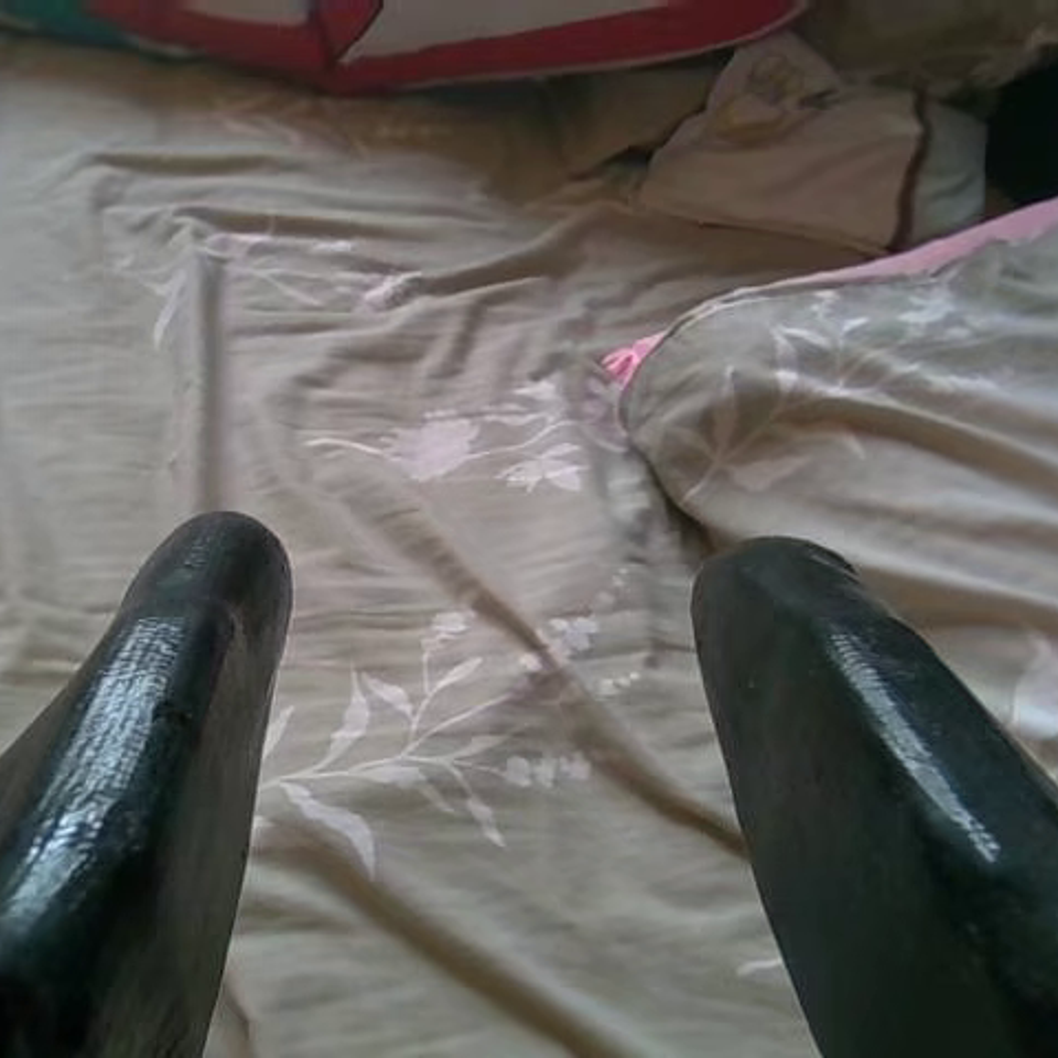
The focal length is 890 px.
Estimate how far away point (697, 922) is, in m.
0.371
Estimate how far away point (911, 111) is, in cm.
76.4
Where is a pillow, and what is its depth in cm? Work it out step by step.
Position in the image: (790, 153)
Edges: (805, 236), (835, 73)
Span in pixels = √((835 - 805)² + (236 - 73)²) = 166 px
Real span ≈ 14.4 cm
Distance = focal length · real span / span in pixels = 890 · 14.4 / 166 = 77.2 cm
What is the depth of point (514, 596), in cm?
46.4
